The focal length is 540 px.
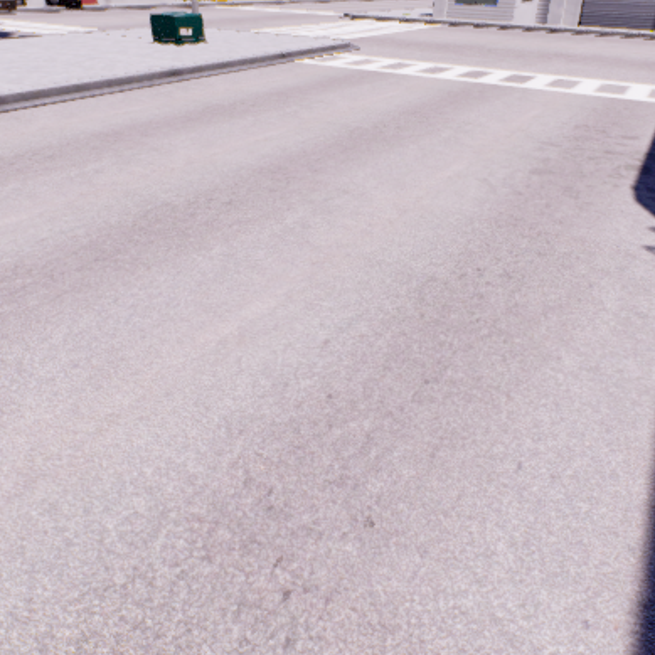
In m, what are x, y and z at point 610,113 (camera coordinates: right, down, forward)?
(6.68, -5.05, 11.76)

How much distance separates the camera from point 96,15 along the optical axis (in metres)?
34.5

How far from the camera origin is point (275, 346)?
4486 mm

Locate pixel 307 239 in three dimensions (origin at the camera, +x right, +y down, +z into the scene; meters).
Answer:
(-0.21, -1.03, 6.16)

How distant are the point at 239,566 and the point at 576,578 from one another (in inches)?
67.8

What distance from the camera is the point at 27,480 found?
136 inches

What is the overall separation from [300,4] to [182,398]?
61.0 meters

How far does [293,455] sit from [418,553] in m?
0.98

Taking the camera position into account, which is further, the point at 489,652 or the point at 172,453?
the point at 172,453

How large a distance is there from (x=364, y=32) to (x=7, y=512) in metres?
30.4

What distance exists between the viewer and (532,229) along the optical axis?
249 inches

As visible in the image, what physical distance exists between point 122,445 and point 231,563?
117cm

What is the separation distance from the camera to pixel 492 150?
918cm

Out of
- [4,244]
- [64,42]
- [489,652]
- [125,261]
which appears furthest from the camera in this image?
[64,42]

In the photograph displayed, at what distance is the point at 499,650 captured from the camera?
2529 millimetres

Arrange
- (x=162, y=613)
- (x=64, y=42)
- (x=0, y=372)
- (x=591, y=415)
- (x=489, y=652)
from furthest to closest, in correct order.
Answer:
(x=64, y=42) > (x=0, y=372) > (x=591, y=415) > (x=162, y=613) > (x=489, y=652)

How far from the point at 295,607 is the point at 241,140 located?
8.52 metres

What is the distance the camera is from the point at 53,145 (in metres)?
9.37

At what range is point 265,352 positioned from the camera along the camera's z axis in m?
4.41

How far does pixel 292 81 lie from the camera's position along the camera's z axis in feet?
48.9

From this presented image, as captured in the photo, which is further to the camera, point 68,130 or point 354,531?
point 68,130

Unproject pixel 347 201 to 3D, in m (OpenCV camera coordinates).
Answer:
(0.30, -1.73, 7.16)

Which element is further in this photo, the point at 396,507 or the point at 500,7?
the point at 500,7
